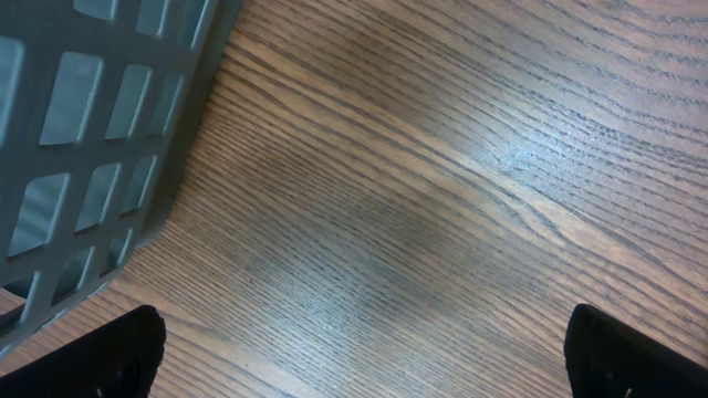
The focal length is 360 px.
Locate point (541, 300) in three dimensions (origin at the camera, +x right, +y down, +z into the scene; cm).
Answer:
(9.6, 5.2, 18.5)

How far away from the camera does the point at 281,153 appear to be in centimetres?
19.4

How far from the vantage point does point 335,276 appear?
0.659ft

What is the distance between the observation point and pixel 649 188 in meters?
0.167

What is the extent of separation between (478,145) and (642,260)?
0.320ft

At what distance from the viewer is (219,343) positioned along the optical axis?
0.221m

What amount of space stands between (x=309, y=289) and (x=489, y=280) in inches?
3.87

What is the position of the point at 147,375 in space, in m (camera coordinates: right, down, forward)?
(-0.050, 0.043, 0.086)

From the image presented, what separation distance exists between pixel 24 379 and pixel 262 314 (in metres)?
0.156

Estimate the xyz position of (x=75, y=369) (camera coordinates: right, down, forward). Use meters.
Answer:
(-0.051, 0.031, 0.064)

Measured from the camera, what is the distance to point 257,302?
0.212 metres

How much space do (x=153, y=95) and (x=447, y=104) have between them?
0.425ft

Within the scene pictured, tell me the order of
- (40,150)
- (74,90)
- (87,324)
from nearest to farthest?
(40,150) → (74,90) → (87,324)

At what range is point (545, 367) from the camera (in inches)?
7.49

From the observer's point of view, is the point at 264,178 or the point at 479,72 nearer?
the point at 479,72

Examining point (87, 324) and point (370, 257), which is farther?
point (87, 324)

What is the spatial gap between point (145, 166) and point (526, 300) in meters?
0.196

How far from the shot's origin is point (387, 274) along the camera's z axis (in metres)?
0.196

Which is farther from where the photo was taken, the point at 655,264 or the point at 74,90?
the point at 74,90

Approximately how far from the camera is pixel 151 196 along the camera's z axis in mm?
174

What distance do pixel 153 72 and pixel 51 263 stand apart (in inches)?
3.06

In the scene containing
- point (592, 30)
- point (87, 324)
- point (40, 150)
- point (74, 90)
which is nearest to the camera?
point (40, 150)

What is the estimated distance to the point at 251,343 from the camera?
21.7 cm
